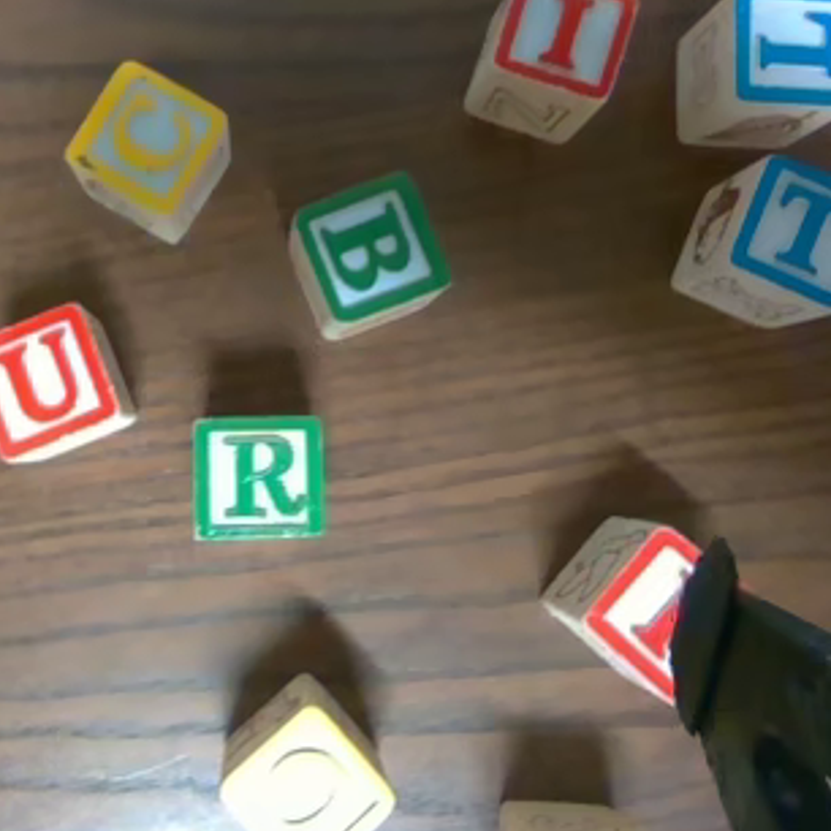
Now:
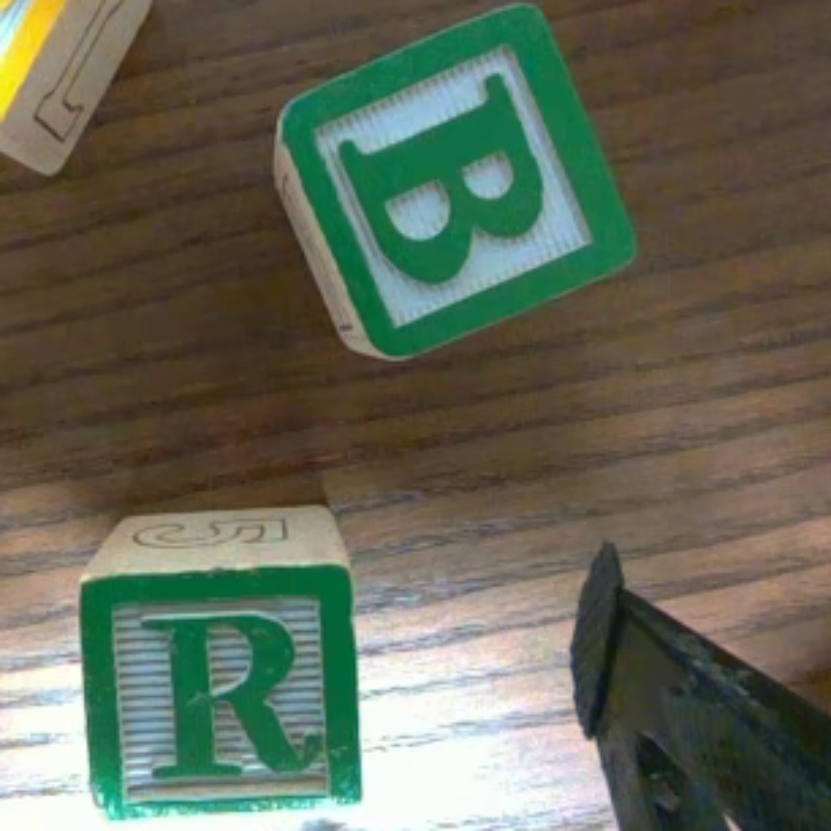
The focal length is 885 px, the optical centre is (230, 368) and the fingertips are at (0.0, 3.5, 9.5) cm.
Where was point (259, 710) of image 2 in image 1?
[276, 484]
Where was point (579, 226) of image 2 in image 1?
[426, 267]
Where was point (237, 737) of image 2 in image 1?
[265, 497]
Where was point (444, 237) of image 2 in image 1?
[366, 269]
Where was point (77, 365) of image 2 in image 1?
[183, 340]
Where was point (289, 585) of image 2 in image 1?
[293, 425]
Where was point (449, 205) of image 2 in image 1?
[368, 256]
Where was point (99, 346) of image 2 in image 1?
[194, 331]
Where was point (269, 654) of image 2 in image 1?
[282, 455]
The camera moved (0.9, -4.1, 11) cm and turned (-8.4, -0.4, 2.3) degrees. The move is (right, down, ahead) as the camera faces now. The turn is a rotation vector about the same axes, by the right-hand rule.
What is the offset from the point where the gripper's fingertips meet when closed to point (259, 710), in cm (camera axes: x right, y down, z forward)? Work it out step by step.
Match in image 1: (276, 484)
Lens distortion: small
With the camera's turn undone = (276, 484) rotated by (8.4, 0.4, -2.3) degrees = (284, 352)
Shift in y = 352 - 710 = -358 px
Pixels from centre = 352 - 368 = -16 px
Depth = (focal length · move down - pixels from centre · move ahead) / shift = (885 · (-4.1) - (-16) · 11) / (-358) = (-3628.5 - (-176)) / (-358) = -3452.5 / (-358) = 9.6 cm
Right of the camera = (x - centre x) · depth / focal length = (259 - 230) · 9.6 / 885 = 0.3 cm
Down from the camera = (y - centre y) · depth / focal length = (710 - 368) · 9.6 / 885 = 3.7 cm
From the fingertips = (right, down, depth) - fingertips = (0.3, 3.7, 9.6) - (0.0, 3.5, 9.5) = (0.3, 0.2, 0.1) cm
Would the fingertips close on that exact spot? yes
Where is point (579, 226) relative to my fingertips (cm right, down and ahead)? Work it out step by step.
Match in image 1: (426, 267)
Lens distortion: small
With the camera's turn undone = (426, 267) rotated by (8.4, 0.4, -2.3) degrees = (431, 124)
Shift in x = 431 - 579 = -148 px
Pixels from centre = 431 - 230 = 201 px
Depth = (focal length · move right - pixels from centre · move ahead) / shift = (885 · 0.9 - 201 · 11) / (-148) = (796.5 - 2211) / (-148) = -1414.5 / (-148) = 9.6 cm
Right of the camera = (x - centre x) · depth / focal length = (579 - 230) · 9.6 / 885 = 3.8 cm
Down from the camera = (y - centre y) · depth / focal length = (226 - 368) · 9.6 / 885 = -1.5 cm
From the fingertips = (right, down, depth) - fingertips = (3.8, -1.5, 9.6) - (0.0, 3.5, 9.5) = (3.8, -5.0, 0.1) cm
Would the fingertips close on that exact spot? no
